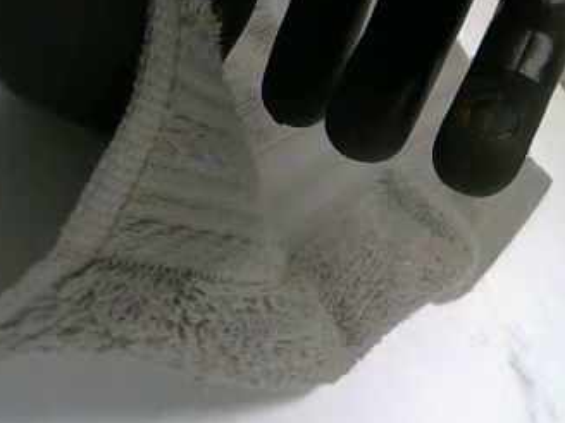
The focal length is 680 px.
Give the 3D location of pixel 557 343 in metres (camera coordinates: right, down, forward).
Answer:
(0.139, 0.067, 0.349)

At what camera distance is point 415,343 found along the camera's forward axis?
0.26 meters

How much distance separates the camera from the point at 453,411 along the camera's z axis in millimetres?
259

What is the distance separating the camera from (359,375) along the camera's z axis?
231mm

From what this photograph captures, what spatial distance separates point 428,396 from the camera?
0.25 meters

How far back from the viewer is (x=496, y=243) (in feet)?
1.12

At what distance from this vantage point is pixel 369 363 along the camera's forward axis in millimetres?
237

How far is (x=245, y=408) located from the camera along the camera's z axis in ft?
0.63

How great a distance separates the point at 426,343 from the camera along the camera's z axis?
0.27 metres

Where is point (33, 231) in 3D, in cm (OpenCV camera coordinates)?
(-6.2, 0.5, 16.8)

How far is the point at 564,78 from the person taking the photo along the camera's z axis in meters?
0.62

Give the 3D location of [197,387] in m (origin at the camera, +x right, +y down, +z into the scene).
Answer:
(-0.023, 0.047, 0.182)
